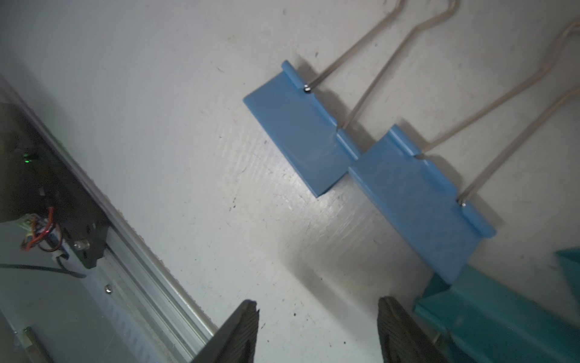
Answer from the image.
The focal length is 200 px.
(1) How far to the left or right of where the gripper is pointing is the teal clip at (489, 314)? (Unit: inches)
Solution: 2.3 right
